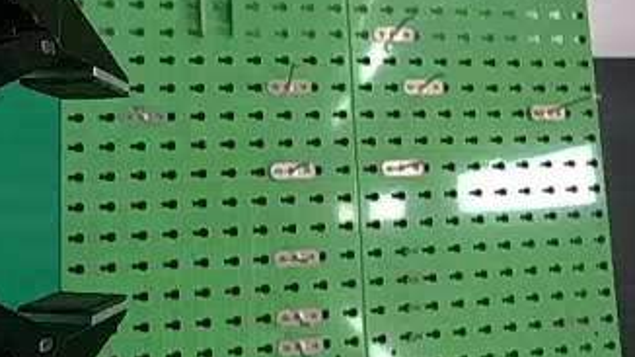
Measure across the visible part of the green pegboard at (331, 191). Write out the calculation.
Physical size ≈ 109.4 cm
Opposite edges: (63, 191), (602, 191)
Size in the image = 602 − 63 = 539 px
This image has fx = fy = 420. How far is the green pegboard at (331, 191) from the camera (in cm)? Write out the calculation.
Depth = focal length × physical size ÷ size in the image = 420 × 109.4 ÷ 539 = 85.2 cm
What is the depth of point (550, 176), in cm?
88.7
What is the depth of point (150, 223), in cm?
77.3
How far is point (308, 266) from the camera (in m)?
0.805
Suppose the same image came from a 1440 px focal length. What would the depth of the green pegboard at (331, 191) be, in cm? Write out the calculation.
Depth = focal length × physical size ÷ size in the image = 1440 × 109.4 ÷ 539 = 292.3 cm
